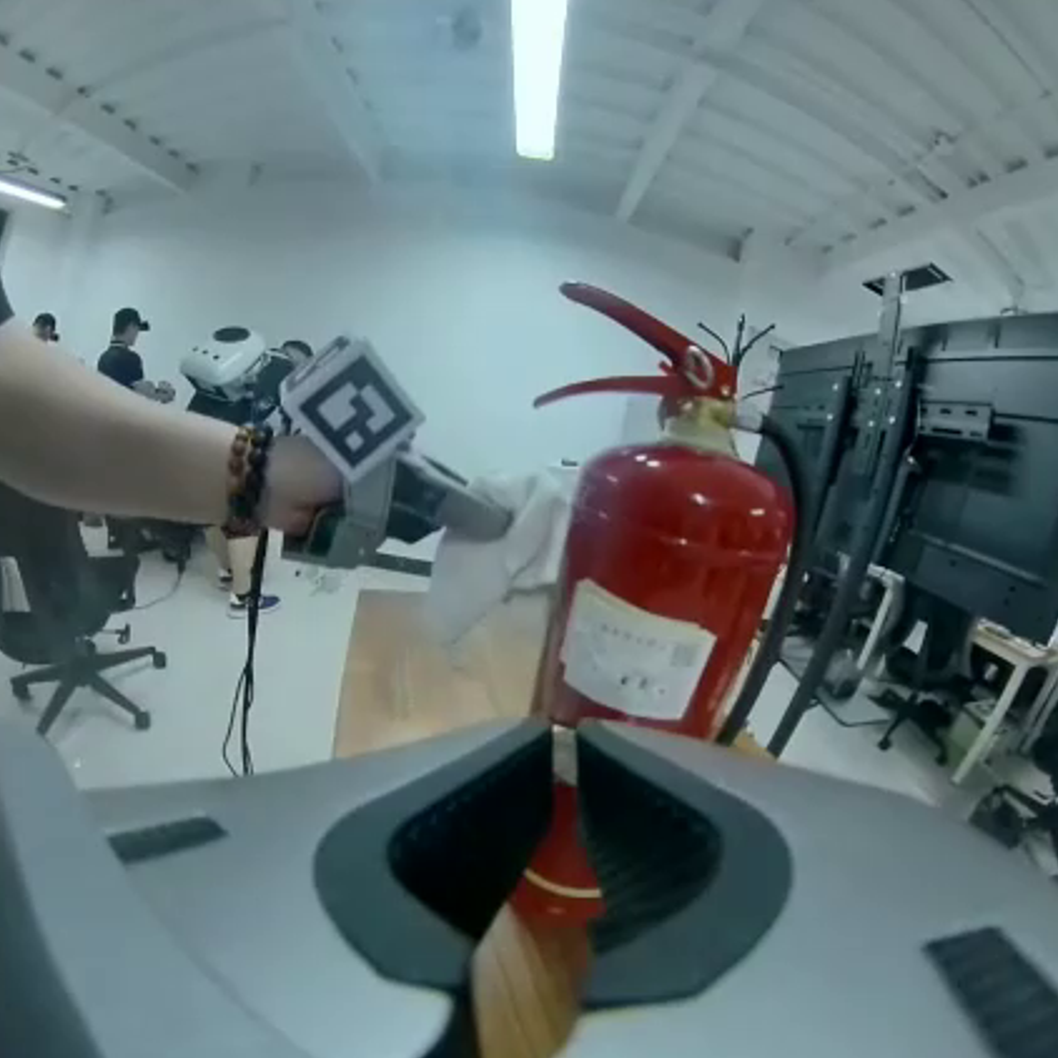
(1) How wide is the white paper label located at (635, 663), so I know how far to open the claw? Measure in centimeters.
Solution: about 7.1 centimeters
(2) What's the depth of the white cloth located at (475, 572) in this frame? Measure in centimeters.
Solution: about 31.4 centimeters
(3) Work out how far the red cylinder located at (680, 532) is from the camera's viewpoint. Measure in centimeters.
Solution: about 16.3 centimeters
